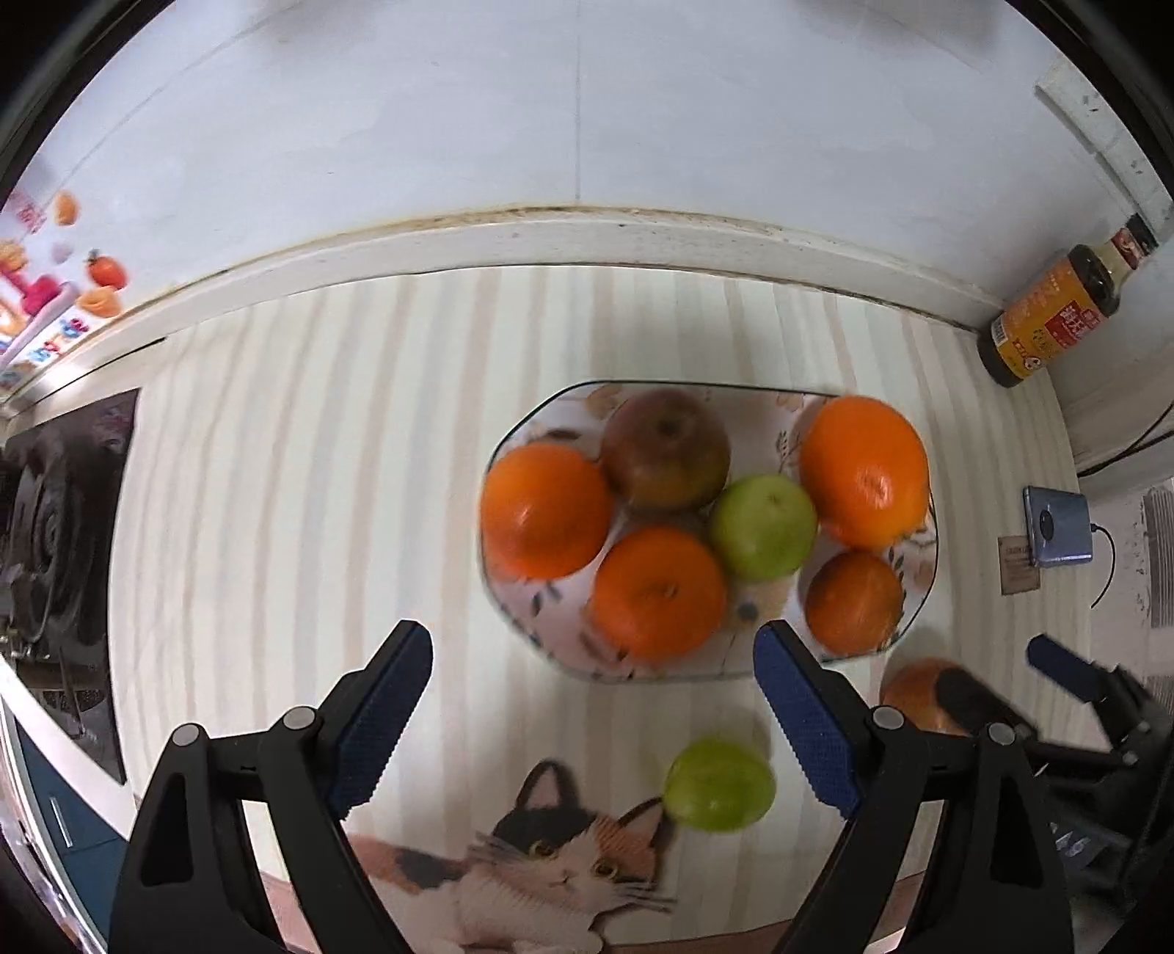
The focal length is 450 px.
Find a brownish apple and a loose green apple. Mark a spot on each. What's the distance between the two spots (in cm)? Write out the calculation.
Brownish apple: pixel (665, 448), depth: about 19.5 cm
Loose green apple: pixel (720, 784), depth: about 17.7 cm
Gap across the image: about 16.1 cm
Depth gap = 19.5 - 17.7 = 1.8 cm
Straight-line distance = sqrt(gap across the image^2 + depth gap^2) = sqrt(16.1^2 + 1.8^2) = 16.2 cm
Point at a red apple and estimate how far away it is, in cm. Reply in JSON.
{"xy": [914, 698], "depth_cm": 19.1}
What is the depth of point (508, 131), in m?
0.19
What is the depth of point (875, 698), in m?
0.23
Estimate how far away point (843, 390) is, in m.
0.28
